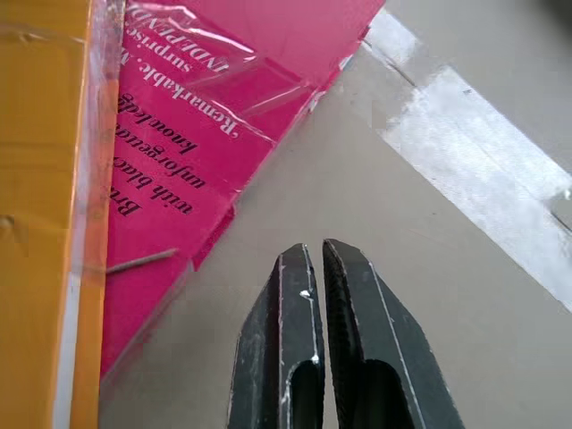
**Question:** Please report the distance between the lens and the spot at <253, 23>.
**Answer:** 5.7 inches

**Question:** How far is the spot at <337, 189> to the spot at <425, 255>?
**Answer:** 1.7 inches

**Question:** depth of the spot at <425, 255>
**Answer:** 5.4 inches

